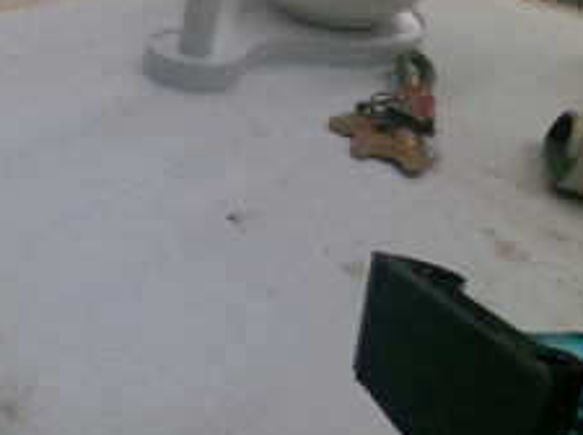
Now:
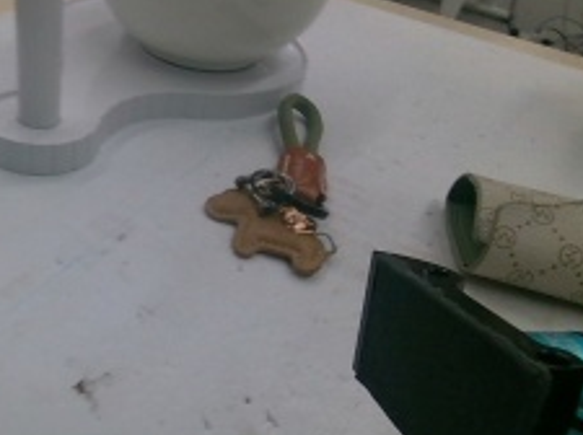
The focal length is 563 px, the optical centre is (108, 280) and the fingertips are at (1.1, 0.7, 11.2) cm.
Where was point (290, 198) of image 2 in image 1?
[403, 116]
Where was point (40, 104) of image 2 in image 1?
[198, 38]
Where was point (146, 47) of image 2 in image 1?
[283, 8]
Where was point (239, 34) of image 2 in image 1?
out of view
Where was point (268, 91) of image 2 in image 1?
[388, 46]
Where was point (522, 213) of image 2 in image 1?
out of view
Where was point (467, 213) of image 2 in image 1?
[562, 143]
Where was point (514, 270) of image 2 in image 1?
out of view
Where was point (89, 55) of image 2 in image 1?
[239, 8]
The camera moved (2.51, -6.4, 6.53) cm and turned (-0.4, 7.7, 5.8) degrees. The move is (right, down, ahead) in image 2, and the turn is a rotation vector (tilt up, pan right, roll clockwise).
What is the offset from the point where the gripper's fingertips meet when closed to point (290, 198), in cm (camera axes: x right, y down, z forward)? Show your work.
In image 1: (403, 116)
Lens distortion: small
Without the rotation = (403, 116) rotated by (0.4, -7.7, -5.8) degrees = (296, 97)
Disparity in y = 97 − 198 = -101 px
Pixels from centre = 97 − 280 = -183 px
Depth = (focal length × move down − pixels from centre × move ahead) ÷ disparity = (563 × (-6.4) − (-183) × 6.53) ÷ (-101) = (-3603.2 − (-1194.99)) ÷ (-101) = -2408.21 ÷ (-101) = 23.8 cm
Right of the camera = (x − centre x) × depth ÷ focal length = (290 − 108) × 23.8 ÷ 563 = 7.7 cm
Down from the camera = (y − centre y) × depth ÷ focal length = (198 − 280) × 23.8 ÷ 563 = -3.5 cm
Offset = (right, down, depth) − fingertips = (7.7, -3.5, 23.8) − (1.1, 0.7, 11.2) = (6.6, -4.2, 12.6) cm
Between the fingers? no
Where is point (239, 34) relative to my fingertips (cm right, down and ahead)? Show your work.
In image 1: out of view, so can't triangulate
Depth by eye ≈ 29.0 cm
Right of the camera = (x − centre x) × depth ÷ focal length = (239 − 108) × 29.0 ÷ 563 = 6.7 cm
Down from the camera = (y − centre y) × depth ÷ focal length = (34 − 280) × 29.0 ÷ 563 = -12.7 cm
Offset = (right, down, depth) − fingertips = (6.7, -12.7, 29.0) − (1.1, 0.7, 11.2) = (5.6, -13.4, 17.8) cm
Between the fingers? no
